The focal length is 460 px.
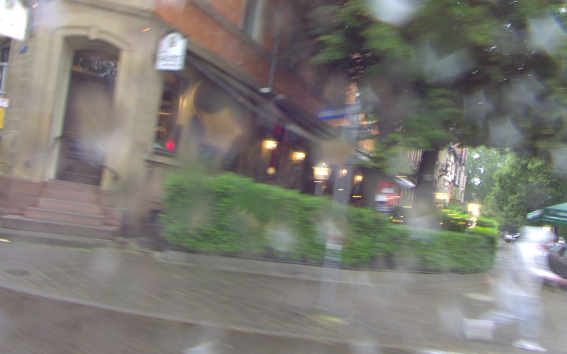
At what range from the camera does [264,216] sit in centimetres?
865

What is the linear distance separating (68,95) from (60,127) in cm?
69

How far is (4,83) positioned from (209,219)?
5089 millimetres

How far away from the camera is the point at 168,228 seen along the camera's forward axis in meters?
8.45

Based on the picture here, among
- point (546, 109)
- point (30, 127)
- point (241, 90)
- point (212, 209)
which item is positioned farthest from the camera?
point (241, 90)

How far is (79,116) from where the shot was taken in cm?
1012

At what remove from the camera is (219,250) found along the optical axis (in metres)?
8.65

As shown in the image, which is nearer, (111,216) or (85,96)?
(111,216)

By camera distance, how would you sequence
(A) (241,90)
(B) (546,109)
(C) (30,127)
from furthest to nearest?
1. (A) (241,90)
2. (B) (546,109)
3. (C) (30,127)

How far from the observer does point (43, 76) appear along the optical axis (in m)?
9.31

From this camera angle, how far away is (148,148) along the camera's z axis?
10.1 metres

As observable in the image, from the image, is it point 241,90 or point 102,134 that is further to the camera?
point 241,90

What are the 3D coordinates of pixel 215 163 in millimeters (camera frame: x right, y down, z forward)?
(-1823, -351, 12452)

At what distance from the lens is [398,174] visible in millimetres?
9844

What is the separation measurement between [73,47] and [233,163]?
535 centimetres

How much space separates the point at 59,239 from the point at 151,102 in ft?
10.8

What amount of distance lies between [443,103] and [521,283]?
4455 millimetres

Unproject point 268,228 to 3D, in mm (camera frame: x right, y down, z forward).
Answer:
(-280, 946, 8692)

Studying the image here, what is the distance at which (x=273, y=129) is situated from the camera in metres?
15.2

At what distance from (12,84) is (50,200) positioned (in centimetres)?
242

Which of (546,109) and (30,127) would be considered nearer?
(30,127)

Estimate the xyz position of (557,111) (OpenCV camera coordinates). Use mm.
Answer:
(5978, -1373, 9878)

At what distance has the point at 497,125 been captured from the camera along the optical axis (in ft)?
42.2
